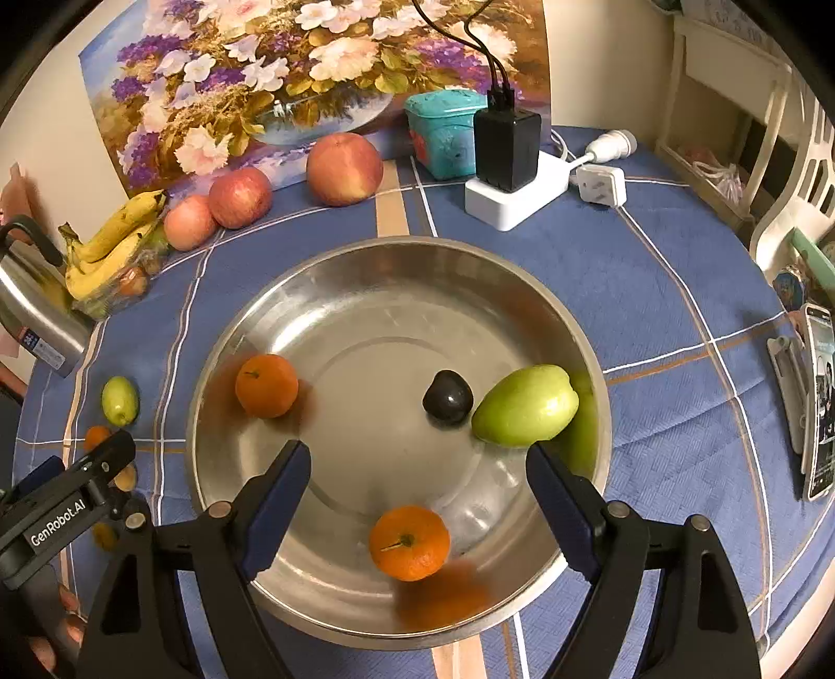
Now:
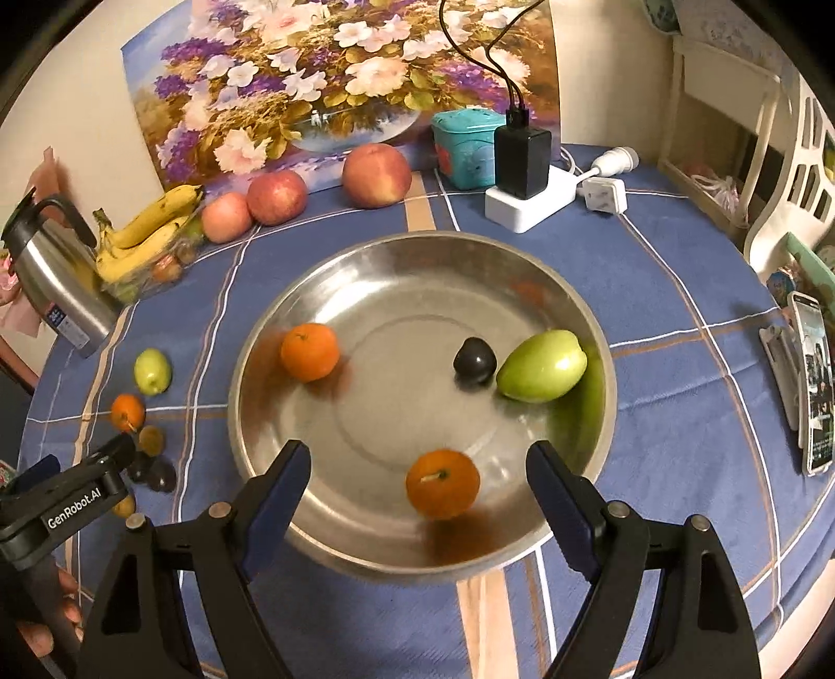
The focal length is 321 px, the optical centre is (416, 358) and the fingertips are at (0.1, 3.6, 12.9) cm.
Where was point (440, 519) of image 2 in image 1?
[409, 582]
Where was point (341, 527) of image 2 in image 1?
[307, 586]
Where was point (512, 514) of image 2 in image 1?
[490, 573]
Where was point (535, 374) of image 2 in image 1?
[517, 419]
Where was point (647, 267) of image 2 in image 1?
[649, 268]
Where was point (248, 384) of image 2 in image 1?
[204, 423]
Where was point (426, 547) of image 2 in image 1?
[398, 612]
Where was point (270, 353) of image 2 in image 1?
[225, 389]
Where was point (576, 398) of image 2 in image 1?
[565, 438]
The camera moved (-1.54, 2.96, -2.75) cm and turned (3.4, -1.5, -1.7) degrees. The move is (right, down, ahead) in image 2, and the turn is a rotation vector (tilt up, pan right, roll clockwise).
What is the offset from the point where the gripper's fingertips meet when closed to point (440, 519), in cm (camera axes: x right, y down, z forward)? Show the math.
In image 1: (409, 582)
Lens distortion: too large to triangulate
Depth ≈ 14.3 cm
Right of the camera ≈ 1.2 cm
Down from the camera ≈ 7.9 cm
Offset = (right, down, depth) - fingertips = (1.2, 7.9, 14.3) - (0.1, 3.6, 12.9) = (1.1, 4.3, 1.4) cm
Is that point where the fingertips would close? no
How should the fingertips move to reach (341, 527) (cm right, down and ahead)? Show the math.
In image 1: (307, 586)
Lens distortion: too large to triangulate
Depth ≈ 14.6 cm
Right of the camera ≈ -3.8 cm
Down from the camera ≈ 8.7 cm
Offset = (right, down, depth) - fingertips = (-3.8, 8.7, 14.6) - (0.1, 3.6, 12.9) = (-3.9, 5.1, 1.7) cm
Is that point where the fingertips would close? no
